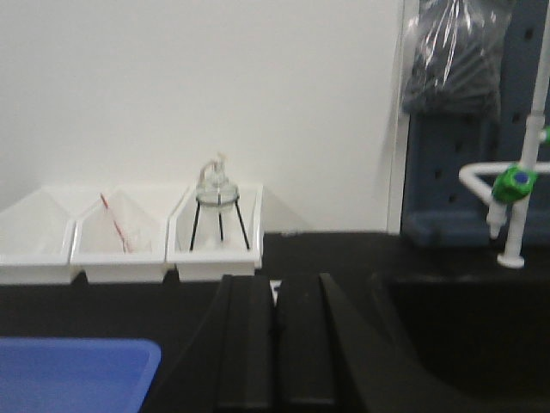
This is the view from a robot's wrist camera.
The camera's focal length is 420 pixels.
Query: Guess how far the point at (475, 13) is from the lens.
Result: Looks like 0.749m.
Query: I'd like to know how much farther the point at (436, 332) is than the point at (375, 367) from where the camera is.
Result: The point at (436, 332) sits 0.696m further back.
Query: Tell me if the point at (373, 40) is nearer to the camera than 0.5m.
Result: No
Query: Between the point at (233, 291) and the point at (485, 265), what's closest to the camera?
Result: Going with the point at (233, 291).
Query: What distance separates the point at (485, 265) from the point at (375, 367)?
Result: I'd say 0.811m.
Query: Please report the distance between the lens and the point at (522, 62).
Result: The depth is 0.792m.
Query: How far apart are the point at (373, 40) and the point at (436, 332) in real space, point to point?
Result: roughly 0.554m
